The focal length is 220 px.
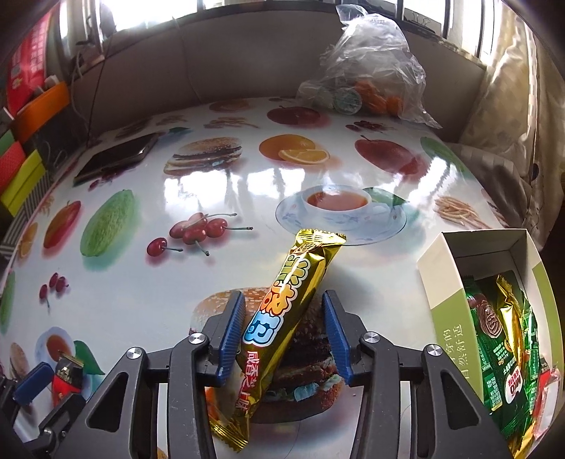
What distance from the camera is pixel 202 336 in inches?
2.97

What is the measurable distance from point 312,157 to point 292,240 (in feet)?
0.365

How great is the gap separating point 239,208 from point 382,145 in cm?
20.2

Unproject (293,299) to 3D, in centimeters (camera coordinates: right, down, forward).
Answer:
(0.6, 2.8, 9.9)

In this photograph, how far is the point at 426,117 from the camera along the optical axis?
0.241 meters

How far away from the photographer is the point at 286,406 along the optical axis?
9.1 centimetres

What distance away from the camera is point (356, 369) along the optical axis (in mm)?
63

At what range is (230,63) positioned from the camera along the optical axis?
0.324 metres

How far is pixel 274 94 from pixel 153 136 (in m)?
0.261

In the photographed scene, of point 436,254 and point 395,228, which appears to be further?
point 395,228

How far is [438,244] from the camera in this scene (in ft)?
0.358

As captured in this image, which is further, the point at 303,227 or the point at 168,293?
the point at 303,227

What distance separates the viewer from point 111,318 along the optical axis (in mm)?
117

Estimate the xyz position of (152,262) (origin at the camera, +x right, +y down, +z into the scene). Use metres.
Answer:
(-0.099, 0.017, 0.145)

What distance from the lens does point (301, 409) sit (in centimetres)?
8.9

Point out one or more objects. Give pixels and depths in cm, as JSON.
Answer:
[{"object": "long gold snack bar", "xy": [283, 327], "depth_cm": 9.2}]

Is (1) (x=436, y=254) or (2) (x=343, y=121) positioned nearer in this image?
(1) (x=436, y=254)

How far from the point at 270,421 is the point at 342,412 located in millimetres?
39
